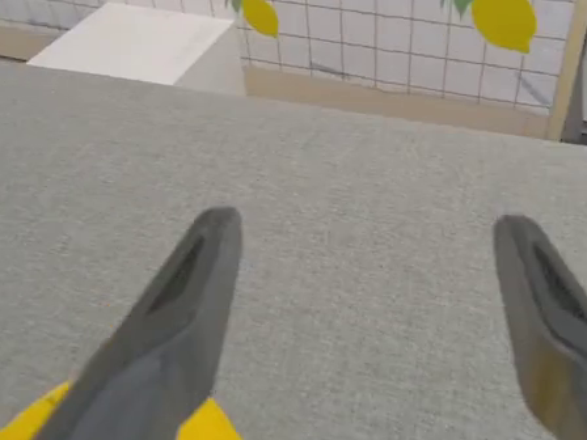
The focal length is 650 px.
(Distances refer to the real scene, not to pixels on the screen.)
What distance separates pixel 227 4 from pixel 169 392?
0.866 m

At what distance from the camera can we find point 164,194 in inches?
12.57

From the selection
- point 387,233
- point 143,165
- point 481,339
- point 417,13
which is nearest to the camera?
point 481,339

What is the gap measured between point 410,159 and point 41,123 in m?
0.209

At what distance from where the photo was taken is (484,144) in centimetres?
34.8

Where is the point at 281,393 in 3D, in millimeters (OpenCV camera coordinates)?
(-3, 61, 237)

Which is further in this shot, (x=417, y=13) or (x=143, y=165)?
(x=417, y=13)

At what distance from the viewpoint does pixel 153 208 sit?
0.312m

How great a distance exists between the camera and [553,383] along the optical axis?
82 millimetres

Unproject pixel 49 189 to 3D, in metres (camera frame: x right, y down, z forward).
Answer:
(-0.119, -0.015, 0.327)

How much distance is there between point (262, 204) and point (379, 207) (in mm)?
55

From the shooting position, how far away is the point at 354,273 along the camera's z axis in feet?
0.900

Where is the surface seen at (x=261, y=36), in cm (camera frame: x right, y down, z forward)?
(-4.3, -25.9, 90.3)

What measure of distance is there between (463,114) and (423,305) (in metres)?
0.641

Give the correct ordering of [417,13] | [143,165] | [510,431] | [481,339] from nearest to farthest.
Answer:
[510,431] < [481,339] < [143,165] < [417,13]

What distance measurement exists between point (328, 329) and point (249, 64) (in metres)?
0.746

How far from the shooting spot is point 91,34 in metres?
0.910

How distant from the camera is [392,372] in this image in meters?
0.239

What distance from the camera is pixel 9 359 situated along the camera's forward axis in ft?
0.837

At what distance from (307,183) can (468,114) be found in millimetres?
588

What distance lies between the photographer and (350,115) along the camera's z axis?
0.375 metres

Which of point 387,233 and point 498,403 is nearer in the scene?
point 498,403

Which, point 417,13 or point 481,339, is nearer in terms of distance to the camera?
point 481,339
